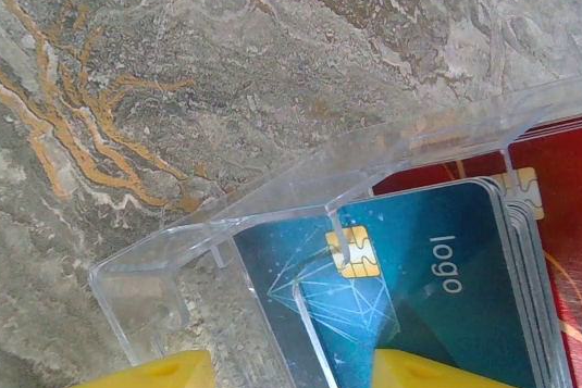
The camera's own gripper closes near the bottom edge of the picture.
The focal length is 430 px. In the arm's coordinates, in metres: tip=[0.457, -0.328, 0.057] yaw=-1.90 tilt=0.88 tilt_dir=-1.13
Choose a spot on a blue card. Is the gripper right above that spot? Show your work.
Blue card: pixel (424, 288)
Spot straight below the gripper: (210, 349)
Error right in the image ~ 0.007 m
Error up in the image ~ 0.019 m
Image right, in the arm's axes = (cos(yaw), sin(yaw)) = (cos(-1.90), sin(-1.90)) = (-0.323, -0.946)
Image up, in the arm's axes = (-sin(yaw), cos(yaw)) = (0.946, -0.323)
Move = error right * image right + error up * image up = 0.007 * (-0.323, -0.946) + 0.019 * (0.946, -0.323) = (0.016, -0.013) m
Goal = tip + move = (0.457, -0.328) + (0.016, -0.013) = (0.473, -0.341) m
Distance to move = sqrt(0.016**2 + (-0.013)**2) = 0.021 m
Lined up (within 0.02 m)? 0.021 >= 0.02, so no
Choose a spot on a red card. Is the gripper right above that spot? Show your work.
Red card: pixel (577, 157)
Spot straight below the gripper: (210, 349)
Error right in the image ~ 0.020 m
Error up in the image ~ 0.042 m
Image right, in the arm's axes = (cos(yaw), sin(yaw)) = (cos(-1.90), sin(-1.90)) = (-0.323, -0.946)
Image up, in the arm's axes = (-sin(yaw), cos(yaw)) = (0.946, -0.323)
Move = error right * image right + error up * image up = 0.020 * (-0.323, -0.946) + 0.042 * (0.946, -0.323) = (0.033, -0.032) m
Goal = tip + move = (0.457, -0.328) + (0.033, -0.032) = (0.490, -0.360) m
Distance to move = sqrt(0.033**2 + (-0.032)**2) = 0.046 m
Lined up (within 0.02 m)? 0.046 >= 0.02, so no
